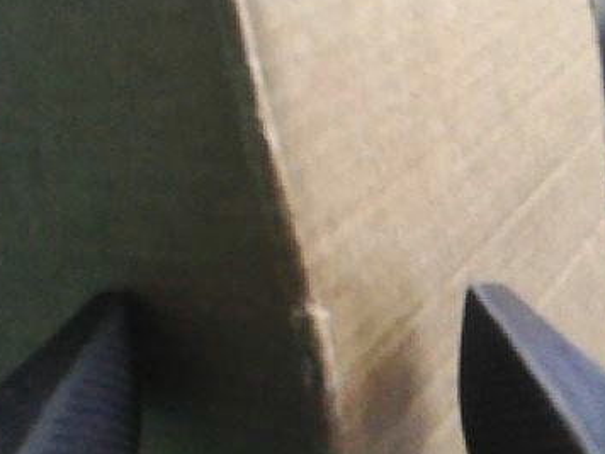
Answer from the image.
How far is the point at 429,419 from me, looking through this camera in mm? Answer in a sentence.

The point at 429,419 is at a depth of 136 millimeters.

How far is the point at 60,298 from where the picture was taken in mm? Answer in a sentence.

The distance between the camera and the point at 60,298 comes out to 127 millimeters.

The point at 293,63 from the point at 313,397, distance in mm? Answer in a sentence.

The direct distance between the point at 293,63 and the point at 313,397 works out to 43 millimeters.

